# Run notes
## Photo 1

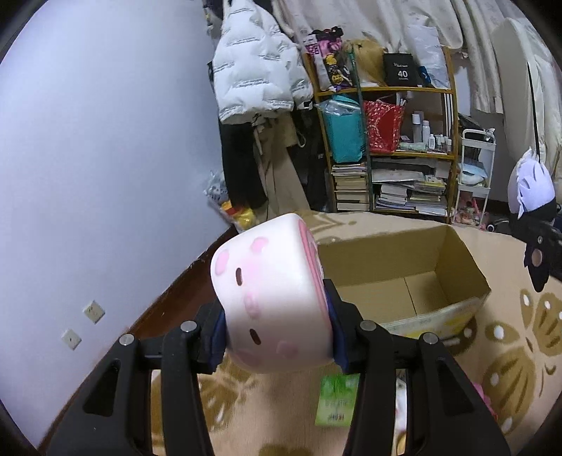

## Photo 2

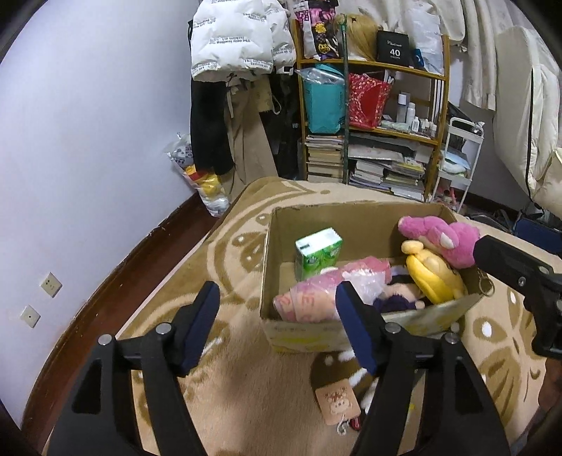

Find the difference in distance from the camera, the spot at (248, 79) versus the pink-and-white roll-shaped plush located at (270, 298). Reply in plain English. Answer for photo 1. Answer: The depth of the spot at (248, 79) exceeds that of the pink-and-white roll-shaped plush located at (270, 298) by 22.5in.
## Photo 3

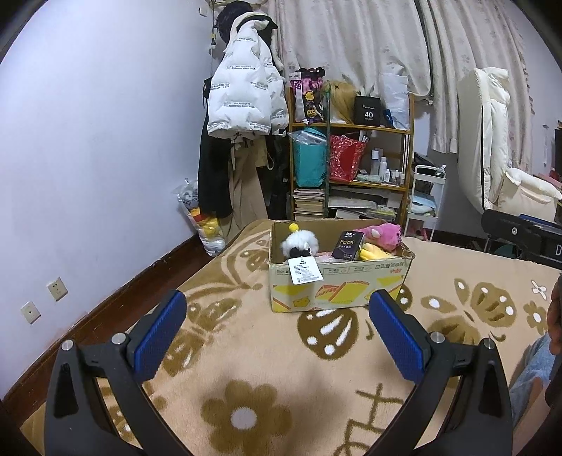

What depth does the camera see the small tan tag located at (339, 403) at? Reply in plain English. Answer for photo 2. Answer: The depth of the small tan tag located at (339, 403) is 6.7in.
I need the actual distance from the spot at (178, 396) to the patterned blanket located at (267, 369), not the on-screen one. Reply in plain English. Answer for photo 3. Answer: The spot at (178, 396) and the patterned blanket located at (267, 369) are 5.5in apart.
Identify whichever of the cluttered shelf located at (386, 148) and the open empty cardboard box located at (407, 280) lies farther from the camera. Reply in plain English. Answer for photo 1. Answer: Of the cluttered shelf located at (386, 148) and the open empty cardboard box located at (407, 280), the camera is farther from the cluttered shelf.
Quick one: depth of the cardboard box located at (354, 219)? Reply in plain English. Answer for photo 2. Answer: The cardboard box located at (354, 219) is at a depth of 10.3in.
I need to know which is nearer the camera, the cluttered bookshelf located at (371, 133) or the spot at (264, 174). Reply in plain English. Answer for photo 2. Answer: Weighing the cluttered bookshelf located at (371, 133) against the spot at (264, 174) for camera distance, the nearer is the cluttered bookshelf located at (371, 133).
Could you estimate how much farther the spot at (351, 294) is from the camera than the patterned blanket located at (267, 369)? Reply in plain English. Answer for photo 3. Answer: Relative to the patterned blanket located at (267, 369), the spot at (351, 294) is further back by 3.1in.
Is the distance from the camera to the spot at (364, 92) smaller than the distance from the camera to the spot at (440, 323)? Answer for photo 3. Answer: No.
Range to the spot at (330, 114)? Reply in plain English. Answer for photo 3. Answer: The picture puts the spot at (330, 114) at a depth of 42.0in.
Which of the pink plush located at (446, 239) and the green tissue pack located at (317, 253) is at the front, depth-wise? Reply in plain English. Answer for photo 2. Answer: For the pink plush located at (446, 239) versus the green tissue pack located at (317, 253), closer to the camera is the pink plush.
